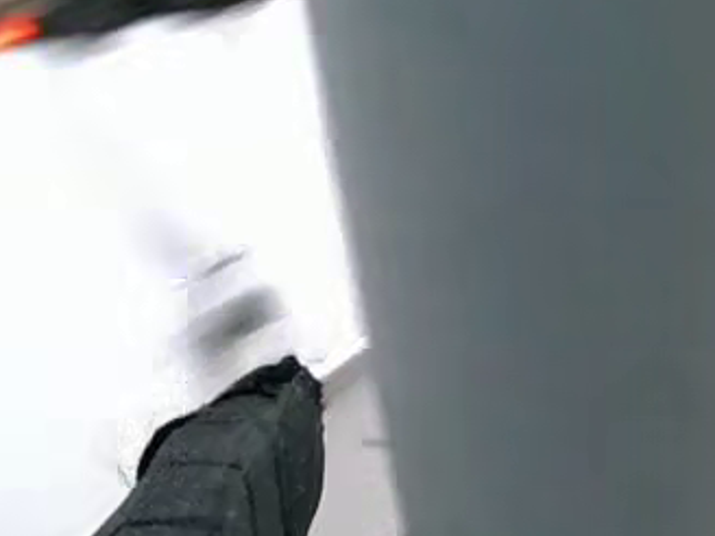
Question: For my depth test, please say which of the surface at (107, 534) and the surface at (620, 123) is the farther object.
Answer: the surface at (107, 534)

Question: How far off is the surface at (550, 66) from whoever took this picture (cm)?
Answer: around 3.4 centimeters

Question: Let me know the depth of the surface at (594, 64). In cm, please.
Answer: around 3.3 centimeters

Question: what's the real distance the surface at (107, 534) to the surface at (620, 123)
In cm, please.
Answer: around 5.5 centimeters

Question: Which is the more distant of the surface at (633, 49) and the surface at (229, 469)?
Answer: the surface at (229, 469)

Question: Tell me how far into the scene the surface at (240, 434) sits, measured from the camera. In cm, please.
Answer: around 8.4 centimeters

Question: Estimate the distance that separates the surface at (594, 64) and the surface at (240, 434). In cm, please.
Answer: around 5.9 centimeters

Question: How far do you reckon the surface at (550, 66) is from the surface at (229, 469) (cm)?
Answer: around 5.3 centimeters

